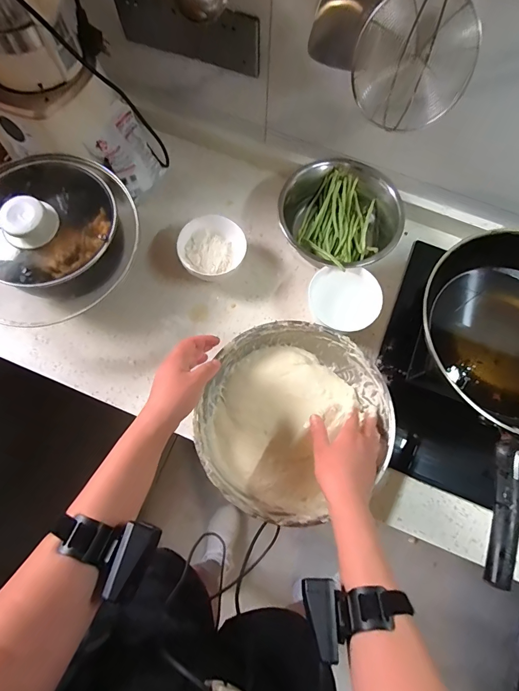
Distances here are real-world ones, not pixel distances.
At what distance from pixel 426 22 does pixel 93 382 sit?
0.726 metres

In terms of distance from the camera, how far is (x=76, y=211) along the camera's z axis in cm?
65.4

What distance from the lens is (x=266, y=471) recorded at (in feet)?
1.863

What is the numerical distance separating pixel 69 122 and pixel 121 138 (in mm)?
91

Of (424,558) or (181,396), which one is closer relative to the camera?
(181,396)

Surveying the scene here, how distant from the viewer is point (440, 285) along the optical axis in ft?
1.899

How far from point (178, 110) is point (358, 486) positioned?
744mm

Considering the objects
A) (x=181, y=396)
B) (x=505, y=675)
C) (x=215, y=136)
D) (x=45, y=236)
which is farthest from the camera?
(x=505, y=675)

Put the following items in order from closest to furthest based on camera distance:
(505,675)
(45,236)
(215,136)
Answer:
(45,236) < (215,136) < (505,675)

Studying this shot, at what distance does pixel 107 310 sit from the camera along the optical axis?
686 millimetres

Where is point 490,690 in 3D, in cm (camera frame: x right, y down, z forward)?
(71.2, 106.5, 110.4)

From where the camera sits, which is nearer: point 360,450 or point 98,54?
point 360,450

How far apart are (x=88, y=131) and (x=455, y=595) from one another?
1.615 meters

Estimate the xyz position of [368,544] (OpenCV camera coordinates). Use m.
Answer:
(0.121, 0.221, 0.398)

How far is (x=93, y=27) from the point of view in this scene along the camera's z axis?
586 mm

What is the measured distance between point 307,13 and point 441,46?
207mm

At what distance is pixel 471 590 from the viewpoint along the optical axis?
116.1cm

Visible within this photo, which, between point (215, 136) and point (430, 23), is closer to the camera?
point (430, 23)

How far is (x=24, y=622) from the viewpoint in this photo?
31.2cm

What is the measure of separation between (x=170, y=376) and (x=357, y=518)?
0.281 metres

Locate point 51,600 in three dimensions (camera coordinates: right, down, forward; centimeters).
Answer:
(-18.9, 23.2, 32.6)

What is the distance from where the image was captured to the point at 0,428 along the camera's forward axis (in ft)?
3.361

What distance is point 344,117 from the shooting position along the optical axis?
683 millimetres
